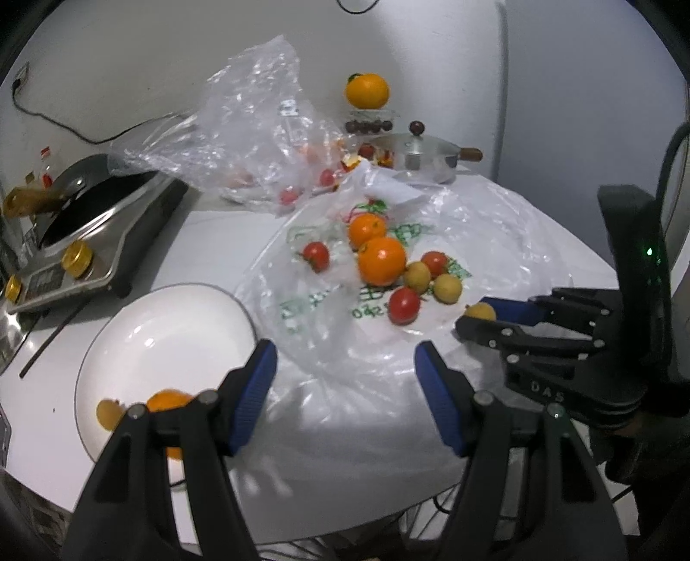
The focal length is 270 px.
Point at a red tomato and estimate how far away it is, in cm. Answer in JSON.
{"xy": [403, 304], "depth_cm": 19.6}
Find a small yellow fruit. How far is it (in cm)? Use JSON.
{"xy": [446, 285], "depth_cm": 21.2}
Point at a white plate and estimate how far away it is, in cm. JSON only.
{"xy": [180, 338], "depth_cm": 19.3}
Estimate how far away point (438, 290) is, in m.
0.217
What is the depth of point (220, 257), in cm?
29.3
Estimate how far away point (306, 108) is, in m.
0.349
